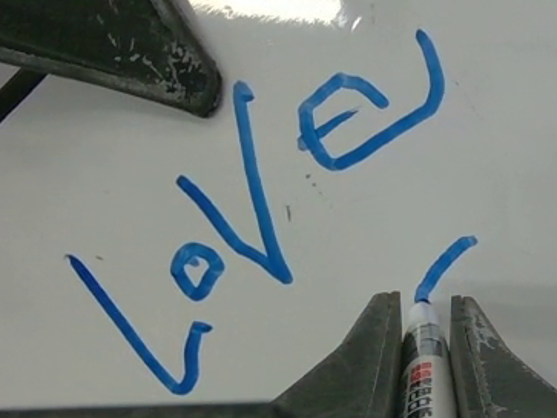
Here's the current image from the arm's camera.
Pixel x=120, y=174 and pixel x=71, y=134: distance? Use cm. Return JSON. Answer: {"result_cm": 1.6}
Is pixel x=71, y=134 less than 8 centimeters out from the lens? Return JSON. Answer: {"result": false}
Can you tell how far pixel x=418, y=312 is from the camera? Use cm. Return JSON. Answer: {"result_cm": 16.6}
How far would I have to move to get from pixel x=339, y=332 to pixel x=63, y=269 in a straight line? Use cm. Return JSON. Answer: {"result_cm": 7.7}
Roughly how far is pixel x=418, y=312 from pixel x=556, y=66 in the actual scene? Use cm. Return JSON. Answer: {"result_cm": 7.2}
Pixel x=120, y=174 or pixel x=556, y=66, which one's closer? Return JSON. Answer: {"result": "pixel x=556, y=66"}
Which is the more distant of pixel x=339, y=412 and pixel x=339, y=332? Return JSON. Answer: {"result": "pixel x=339, y=332"}
